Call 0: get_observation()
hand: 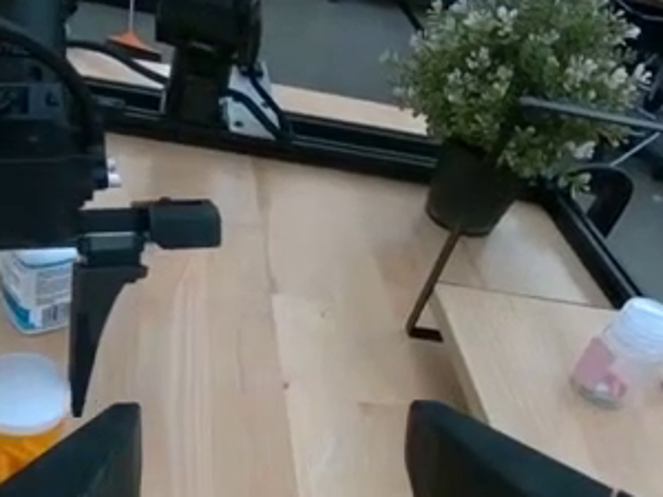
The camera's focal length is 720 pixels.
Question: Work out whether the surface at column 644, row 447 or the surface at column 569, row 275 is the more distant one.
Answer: surface at column 569, row 275

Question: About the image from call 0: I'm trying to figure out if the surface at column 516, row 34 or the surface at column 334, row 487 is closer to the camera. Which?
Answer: surface at column 334, row 487

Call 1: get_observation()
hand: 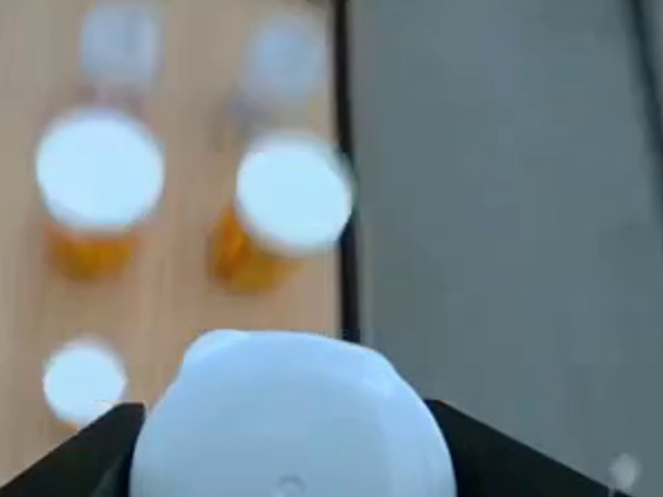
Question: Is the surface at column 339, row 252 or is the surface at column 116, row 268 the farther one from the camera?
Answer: surface at column 339, row 252

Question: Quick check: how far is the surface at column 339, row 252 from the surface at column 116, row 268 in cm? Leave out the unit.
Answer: 12.4

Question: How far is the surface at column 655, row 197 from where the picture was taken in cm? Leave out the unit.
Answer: 172.0

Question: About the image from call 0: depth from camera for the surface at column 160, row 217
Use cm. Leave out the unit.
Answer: 29.7

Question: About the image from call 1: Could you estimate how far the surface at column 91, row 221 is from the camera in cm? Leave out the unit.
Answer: 23.7

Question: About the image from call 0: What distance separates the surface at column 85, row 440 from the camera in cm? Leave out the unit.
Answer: 8.3

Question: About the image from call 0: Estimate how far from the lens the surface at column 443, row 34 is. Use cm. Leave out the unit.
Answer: 58.1

